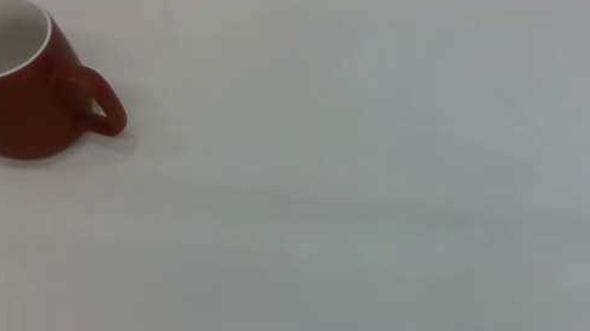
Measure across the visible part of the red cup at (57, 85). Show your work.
Real size ≈ 9.4 cm
Opposite edges: (57, 24), (57, 152)
Apparent size = 152 - 24 = 128 px
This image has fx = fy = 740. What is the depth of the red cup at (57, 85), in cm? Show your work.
Depth = focal length × real size / apparent size = 740 × 9.4 / 128 = 54.3 cm
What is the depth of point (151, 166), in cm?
55.3
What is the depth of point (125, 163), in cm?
55.4
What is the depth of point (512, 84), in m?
0.595
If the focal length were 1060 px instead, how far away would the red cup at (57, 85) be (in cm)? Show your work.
Depth = focal length × real size / apparent size = 1060 × 9.4 / 128 = 77.8 cm
